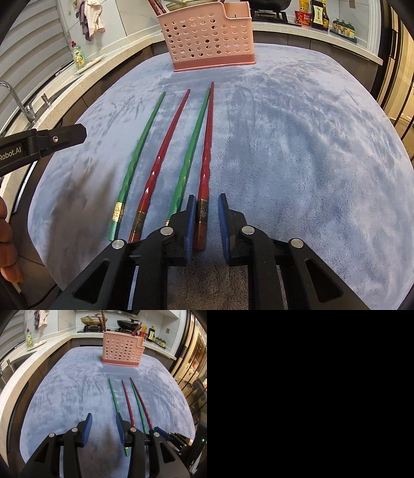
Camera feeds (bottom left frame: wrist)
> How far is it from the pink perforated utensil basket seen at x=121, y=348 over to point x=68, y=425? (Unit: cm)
32.1
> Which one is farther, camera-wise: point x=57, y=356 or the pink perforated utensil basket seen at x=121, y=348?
point x=57, y=356
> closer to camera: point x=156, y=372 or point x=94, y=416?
point x=94, y=416
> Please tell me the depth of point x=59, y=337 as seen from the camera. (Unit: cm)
49.1
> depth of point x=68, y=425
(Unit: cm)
16.5
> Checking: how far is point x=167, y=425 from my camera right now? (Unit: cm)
17.4
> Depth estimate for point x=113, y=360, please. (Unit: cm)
32.4
